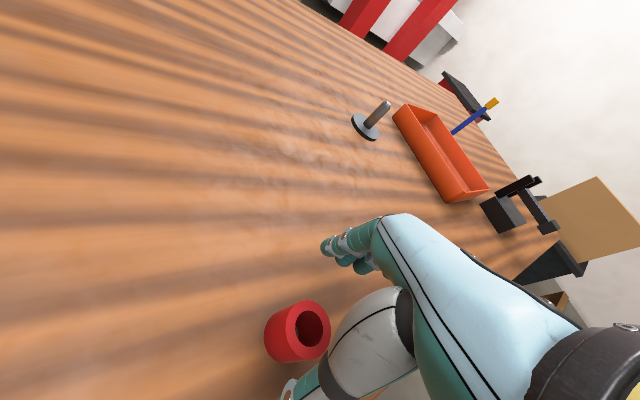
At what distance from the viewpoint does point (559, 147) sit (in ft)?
11.036

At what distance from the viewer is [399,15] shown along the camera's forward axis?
363.2cm

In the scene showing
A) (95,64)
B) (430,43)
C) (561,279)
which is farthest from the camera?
(430,43)

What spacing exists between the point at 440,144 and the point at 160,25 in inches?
27.02

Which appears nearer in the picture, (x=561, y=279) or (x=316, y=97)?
(x=316, y=97)

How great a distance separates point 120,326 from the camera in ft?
0.550

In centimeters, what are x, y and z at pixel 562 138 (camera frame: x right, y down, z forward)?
(319.4, -81.0, 334.0)

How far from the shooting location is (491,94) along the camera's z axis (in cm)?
393.3

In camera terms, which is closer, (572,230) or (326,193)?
(326,193)

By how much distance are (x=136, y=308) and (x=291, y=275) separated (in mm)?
128

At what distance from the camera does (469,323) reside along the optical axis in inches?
2.64

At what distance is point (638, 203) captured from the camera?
2878 mm

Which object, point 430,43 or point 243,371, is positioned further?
point 430,43

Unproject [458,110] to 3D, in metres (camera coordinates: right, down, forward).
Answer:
(0.660, -0.426, 1.208)

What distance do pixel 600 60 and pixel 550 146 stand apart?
1.067 m

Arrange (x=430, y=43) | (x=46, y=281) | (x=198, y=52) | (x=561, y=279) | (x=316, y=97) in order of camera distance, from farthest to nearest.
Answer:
(x=430, y=43) > (x=561, y=279) > (x=316, y=97) > (x=198, y=52) > (x=46, y=281)

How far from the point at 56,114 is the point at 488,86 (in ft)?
16.435

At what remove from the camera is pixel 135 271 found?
187mm

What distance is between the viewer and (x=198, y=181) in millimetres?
253

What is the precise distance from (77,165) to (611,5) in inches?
201.40

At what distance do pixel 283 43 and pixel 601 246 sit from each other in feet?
8.395

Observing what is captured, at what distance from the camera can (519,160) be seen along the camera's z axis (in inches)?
145.24

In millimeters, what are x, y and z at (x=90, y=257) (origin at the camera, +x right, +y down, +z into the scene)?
(-160, 40, 177)
